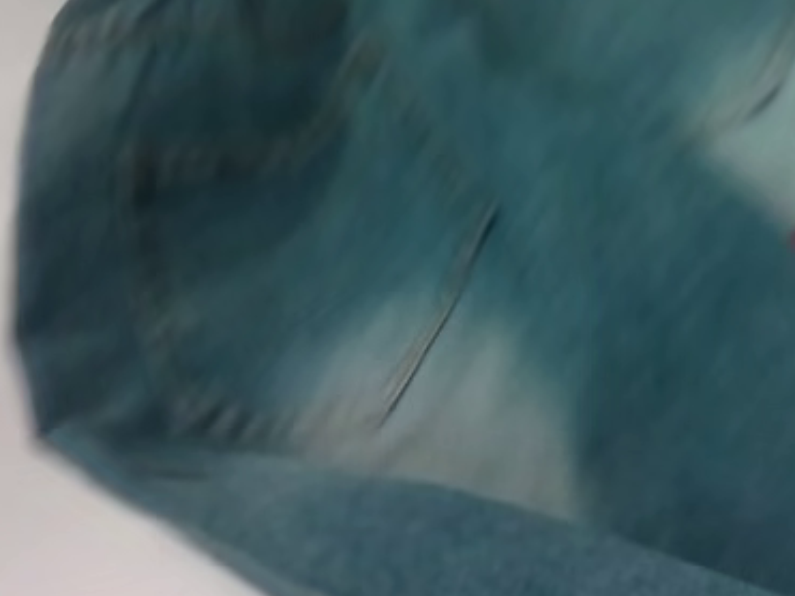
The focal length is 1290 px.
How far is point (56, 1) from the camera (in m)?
0.61
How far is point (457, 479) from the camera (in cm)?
35.2
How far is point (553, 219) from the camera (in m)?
0.39
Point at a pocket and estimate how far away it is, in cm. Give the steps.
Position in the image: (307, 254)
Opposite edges: (144, 344), (473, 181)
Size in the image = √((473 − 144)² + (344 − 181)²) = 367 px
Physical size ≈ 12.2 cm
Depth = focal length × physical size / size in the image = 1290 × 12.2 / 367 = 42.9 cm
